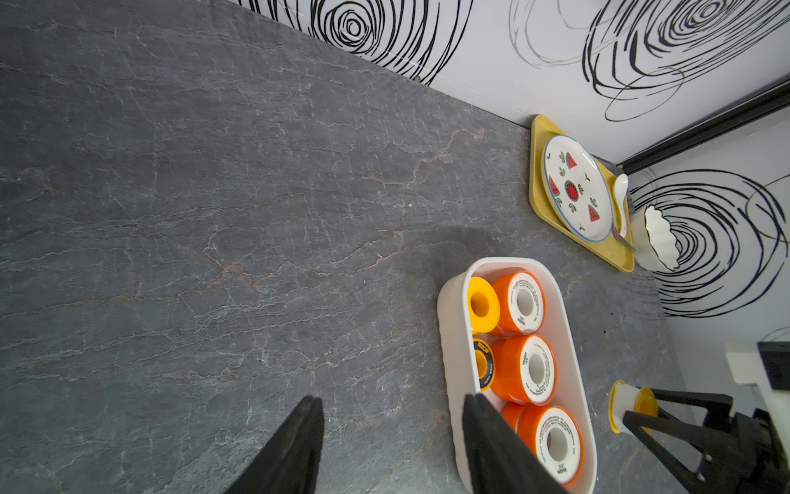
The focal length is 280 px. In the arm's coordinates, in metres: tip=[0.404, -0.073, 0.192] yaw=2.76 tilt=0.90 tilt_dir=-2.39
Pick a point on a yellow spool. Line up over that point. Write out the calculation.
Yellow spool: at (481, 295)
Going straight down, the gripper lands at: (297, 371)
Gap right in the image ≈ 0.191 m
Gap up in the image ≈ 0.071 m
Image right, in the arm's axes = (cos(yaw), sin(yaw)) = (cos(2.76), sin(2.76)) = (-0.928, 0.372)
Image up, in the arm's axes = (-sin(yaw), cos(yaw)) = (-0.372, -0.928)
Move = gap right · image right + gap up · image up = 0.191 · (-0.928, 0.372) + 0.071 · (-0.372, -0.928) = (-0.204, 0.005) m
Goal = tip + move = (0.404, -0.073) + (-0.204, 0.005) = (0.200, -0.068) m
Length of the move = √((-0.204)² + 0.005²) = 0.204 m
Lined up already (within 0.02 m)? 0.204 ≥ 0.02, so no
